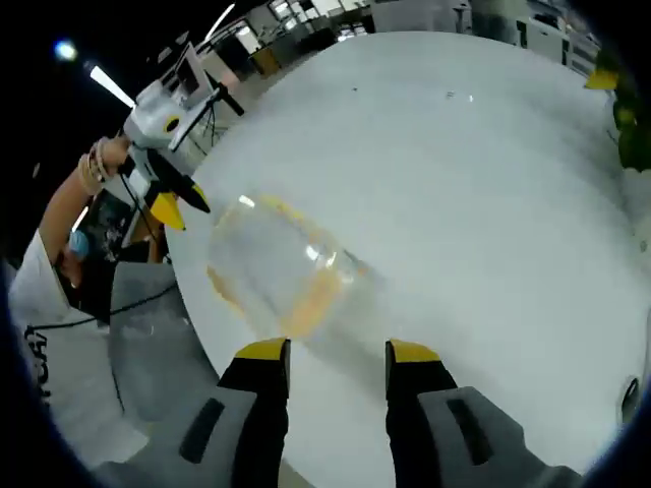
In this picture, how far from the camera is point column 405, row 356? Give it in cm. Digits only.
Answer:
9.0
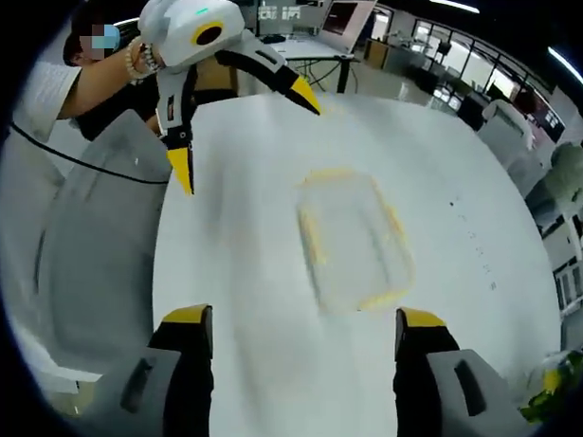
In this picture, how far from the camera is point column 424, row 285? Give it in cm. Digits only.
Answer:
25.1
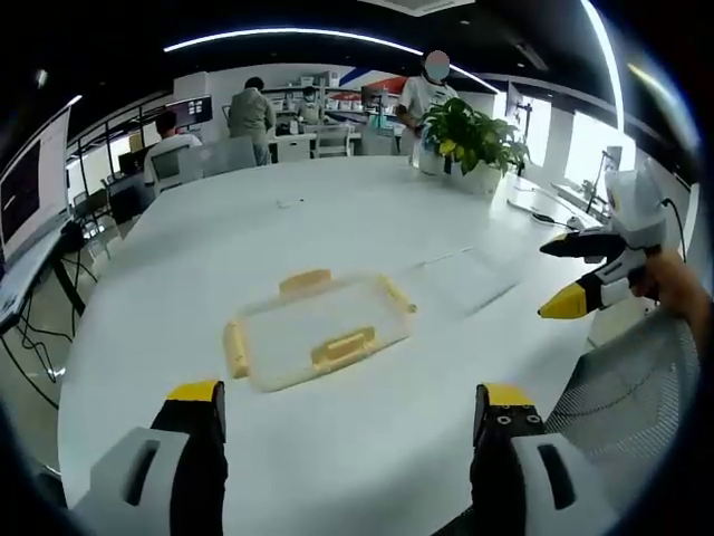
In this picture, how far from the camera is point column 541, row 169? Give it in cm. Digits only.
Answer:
290.1
